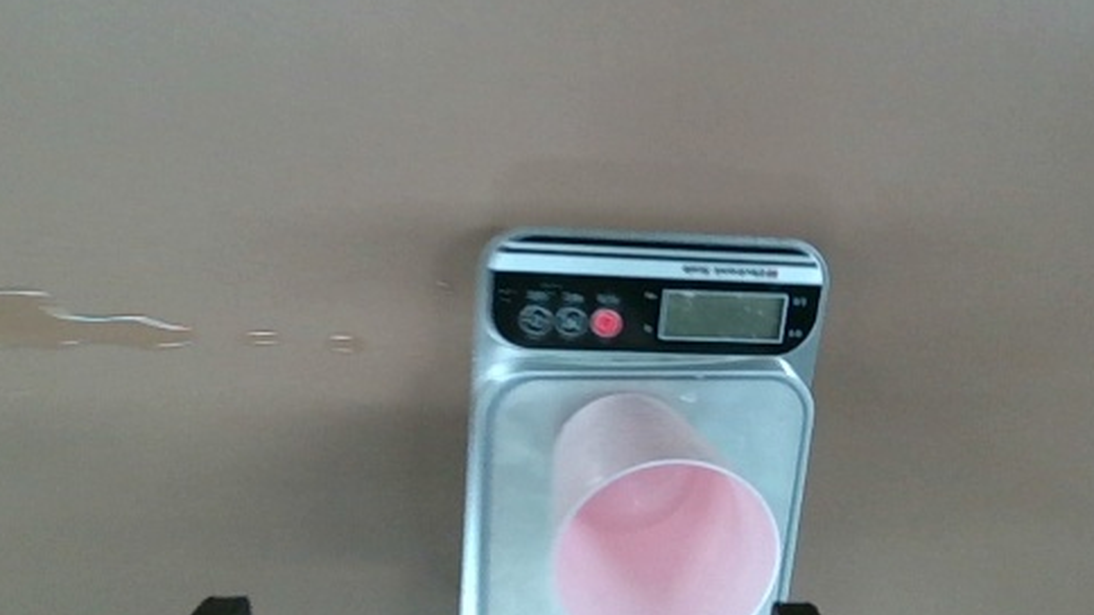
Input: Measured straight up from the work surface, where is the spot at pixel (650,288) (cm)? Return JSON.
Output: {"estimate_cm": 2.9}
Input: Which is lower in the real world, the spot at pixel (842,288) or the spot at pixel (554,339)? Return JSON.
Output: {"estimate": "spot at pixel (842,288)"}
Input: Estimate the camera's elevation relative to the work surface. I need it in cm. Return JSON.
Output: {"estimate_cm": 34.8}
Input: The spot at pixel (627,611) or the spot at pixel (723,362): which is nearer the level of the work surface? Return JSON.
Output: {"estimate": "spot at pixel (723,362)"}
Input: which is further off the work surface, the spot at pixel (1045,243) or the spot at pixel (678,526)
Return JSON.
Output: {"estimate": "spot at pixel (678,526)"}
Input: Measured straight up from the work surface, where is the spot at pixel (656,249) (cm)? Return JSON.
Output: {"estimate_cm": 2.2}
